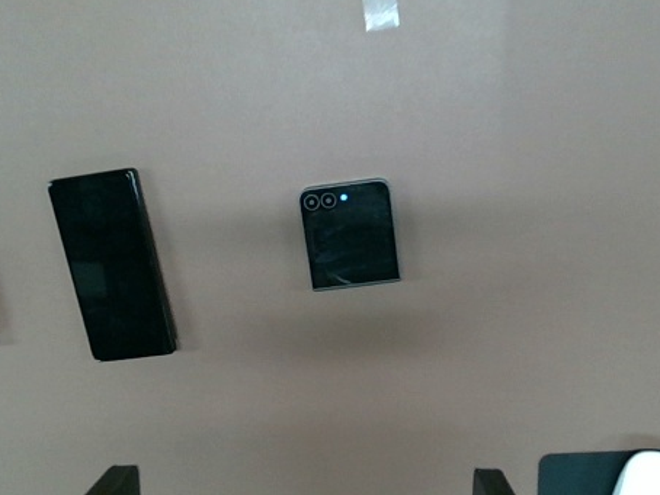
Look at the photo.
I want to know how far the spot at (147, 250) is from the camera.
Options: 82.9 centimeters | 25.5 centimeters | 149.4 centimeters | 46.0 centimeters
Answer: 46.0 centimeters
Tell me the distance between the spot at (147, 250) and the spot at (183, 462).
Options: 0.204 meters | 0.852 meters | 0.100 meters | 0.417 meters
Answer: 0.204 meters
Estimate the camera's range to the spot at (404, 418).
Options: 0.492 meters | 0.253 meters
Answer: 0.492 meters
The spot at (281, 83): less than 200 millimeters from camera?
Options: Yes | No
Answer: No
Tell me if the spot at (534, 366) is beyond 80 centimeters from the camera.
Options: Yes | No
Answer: No
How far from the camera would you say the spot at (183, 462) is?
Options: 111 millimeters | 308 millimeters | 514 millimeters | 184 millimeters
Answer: 514 millimeters
